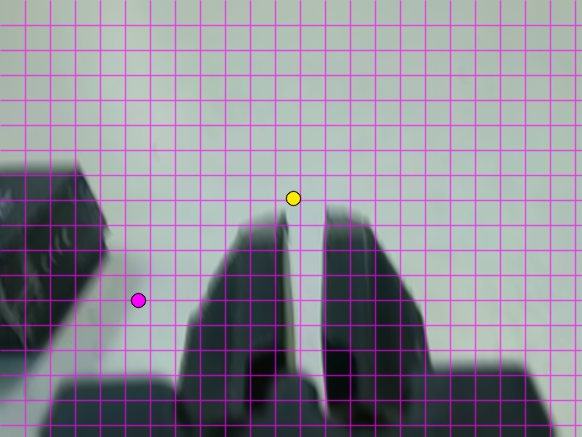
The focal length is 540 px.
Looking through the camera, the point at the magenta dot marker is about 17.4 cm away.
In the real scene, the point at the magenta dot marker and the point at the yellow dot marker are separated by 6.7 cm, point to point.
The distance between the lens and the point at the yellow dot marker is 20.2 cm.
